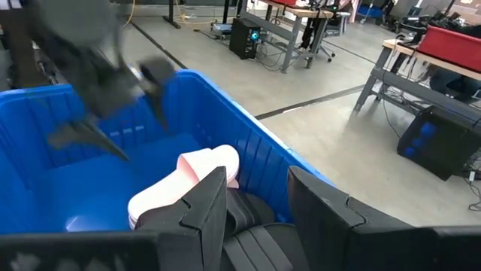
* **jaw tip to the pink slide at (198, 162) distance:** 40.0 cm
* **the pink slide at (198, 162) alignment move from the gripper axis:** left 9.4 cm, down 17.1 cm
